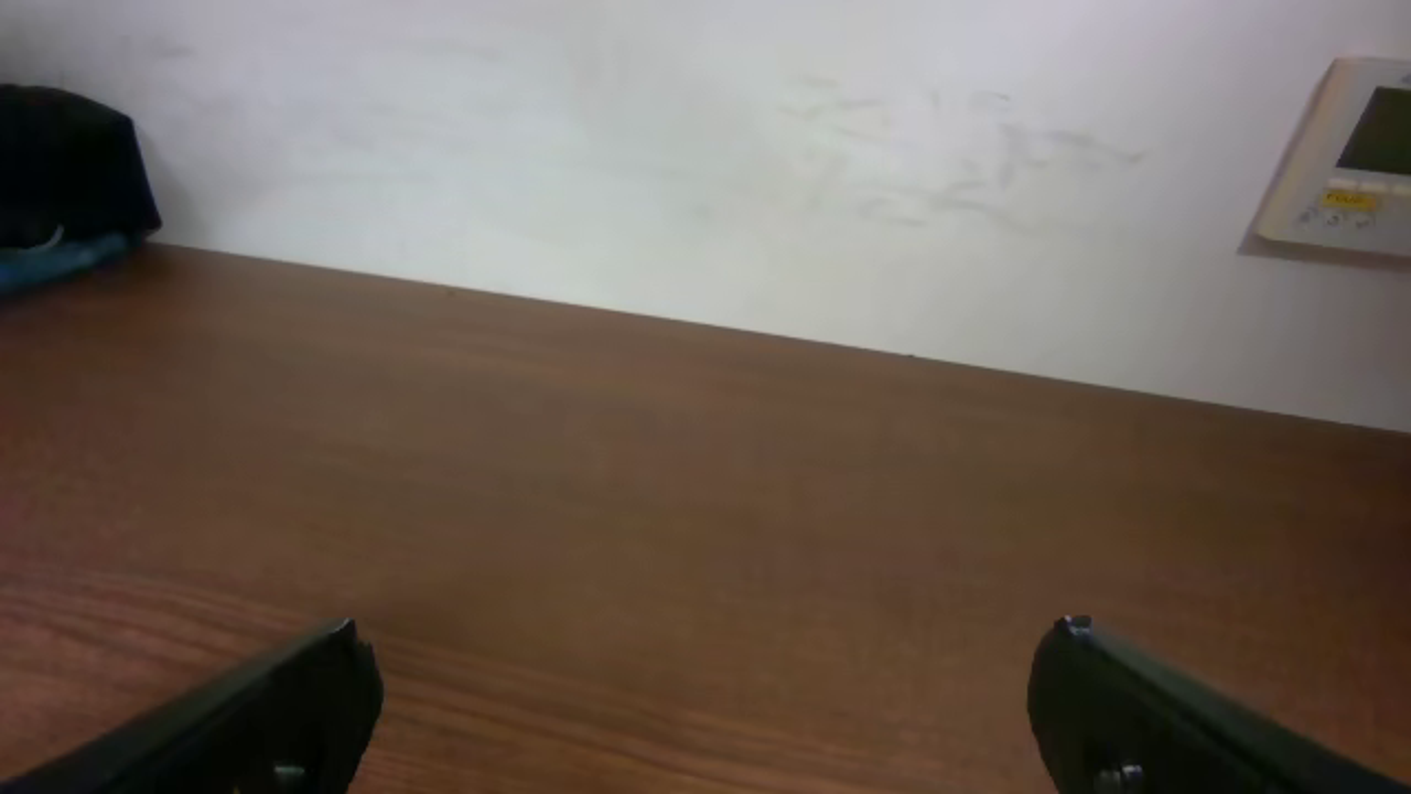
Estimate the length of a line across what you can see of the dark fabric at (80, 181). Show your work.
True size ≈ 12.2 cm
Edges: (80, 98), (80, 239)
Size in the image = 239 - 98 = 141 px
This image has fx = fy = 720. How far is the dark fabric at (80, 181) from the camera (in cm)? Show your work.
Distance = focal length × true size / size in the image = 720 × 12.2 / 141 = 62.3 cm
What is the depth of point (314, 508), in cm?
36.8
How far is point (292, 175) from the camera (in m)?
0.637
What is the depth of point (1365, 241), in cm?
52.8
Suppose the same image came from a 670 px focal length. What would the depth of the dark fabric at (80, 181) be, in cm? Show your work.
Distance = focal length × true size / size in the image = 670 × 12.2 / 141 = 58.0 cm
